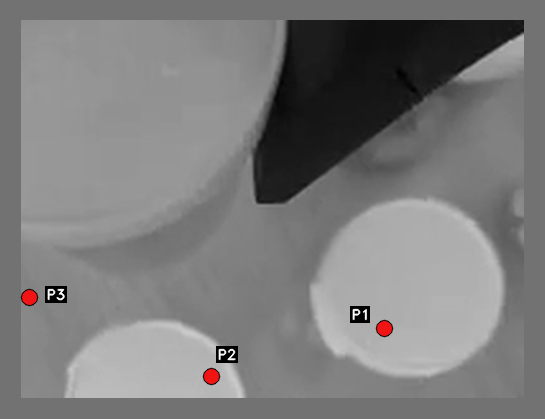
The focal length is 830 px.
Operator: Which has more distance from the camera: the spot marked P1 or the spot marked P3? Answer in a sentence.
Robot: Of the spot marked P3 and the spot marked P1, the camera is farther from the spot marked P3.
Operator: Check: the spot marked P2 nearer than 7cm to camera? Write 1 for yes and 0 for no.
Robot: 0
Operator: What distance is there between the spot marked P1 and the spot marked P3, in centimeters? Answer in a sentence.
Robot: Measured in 3D, the distance from the spot marked P1 to the spot marked P3 is 12.5cm.
